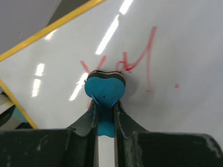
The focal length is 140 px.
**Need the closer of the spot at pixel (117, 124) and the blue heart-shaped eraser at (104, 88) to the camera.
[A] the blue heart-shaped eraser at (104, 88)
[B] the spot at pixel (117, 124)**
[B]

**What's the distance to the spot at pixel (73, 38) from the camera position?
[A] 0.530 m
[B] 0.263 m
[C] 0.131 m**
[C]

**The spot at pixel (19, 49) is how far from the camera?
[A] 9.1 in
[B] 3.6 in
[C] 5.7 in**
[C]

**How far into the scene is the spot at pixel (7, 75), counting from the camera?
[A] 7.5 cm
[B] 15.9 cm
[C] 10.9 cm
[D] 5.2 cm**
[B]

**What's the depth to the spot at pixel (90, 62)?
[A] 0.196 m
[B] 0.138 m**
[B]

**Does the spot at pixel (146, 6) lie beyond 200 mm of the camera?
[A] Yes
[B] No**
[B]

